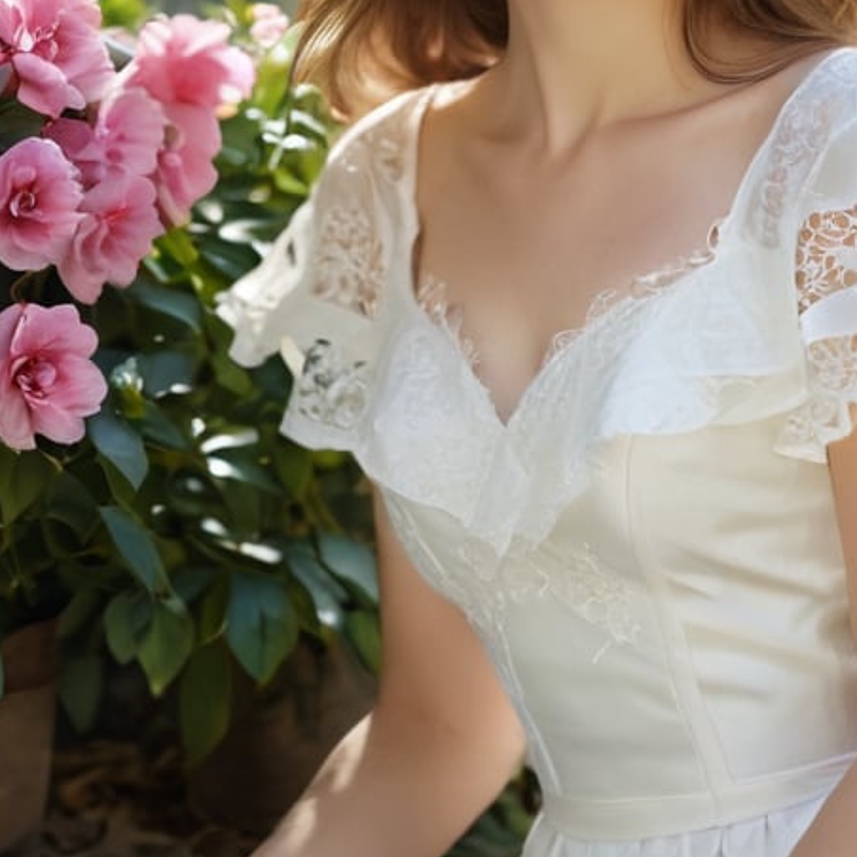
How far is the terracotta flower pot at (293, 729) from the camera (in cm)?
255.7
